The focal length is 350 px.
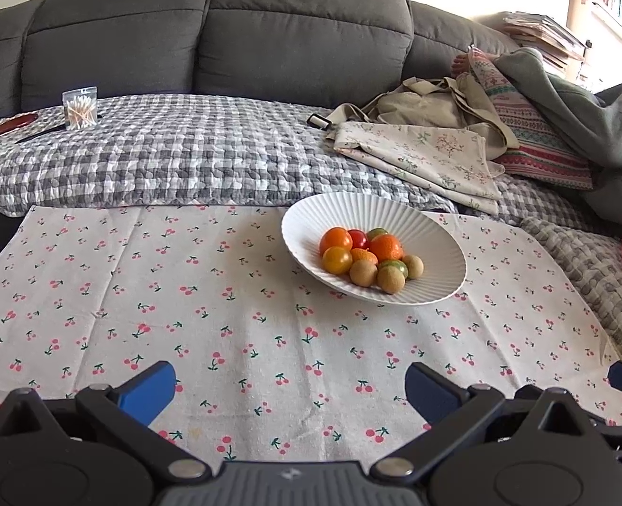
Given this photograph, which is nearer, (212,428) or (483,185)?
(212,428)

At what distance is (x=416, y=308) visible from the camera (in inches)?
14.49

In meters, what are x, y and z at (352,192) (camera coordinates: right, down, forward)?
(0.057, -0.083, 0.479)

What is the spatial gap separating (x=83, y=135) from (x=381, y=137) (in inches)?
21.98

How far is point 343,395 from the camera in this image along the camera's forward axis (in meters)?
0.268

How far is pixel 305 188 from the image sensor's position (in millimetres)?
498

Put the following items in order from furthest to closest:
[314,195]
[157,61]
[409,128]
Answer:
1. [157,61]
2. [409,128]
3. [314,195]

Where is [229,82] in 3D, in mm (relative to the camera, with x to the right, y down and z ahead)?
(-213, -464, 858)

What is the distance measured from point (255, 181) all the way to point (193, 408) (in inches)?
12.96

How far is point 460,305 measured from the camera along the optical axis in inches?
15.09

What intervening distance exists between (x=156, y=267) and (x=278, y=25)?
802 mm

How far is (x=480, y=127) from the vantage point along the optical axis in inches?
25.95

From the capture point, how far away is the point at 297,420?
24.2 cm

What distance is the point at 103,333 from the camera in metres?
0.275

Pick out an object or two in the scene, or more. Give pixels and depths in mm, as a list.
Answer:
- cotton-swab box (79,107): 529 mm
- grey sofa (295,34): 833 mm
- checked quilt (177,162): 469 mm
- cherry-print cloth (153,295): 326 mm
- white ribbed plate (428,229): 443 mm

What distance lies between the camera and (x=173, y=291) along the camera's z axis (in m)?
0.336

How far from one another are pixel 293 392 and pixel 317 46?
0.890 meters
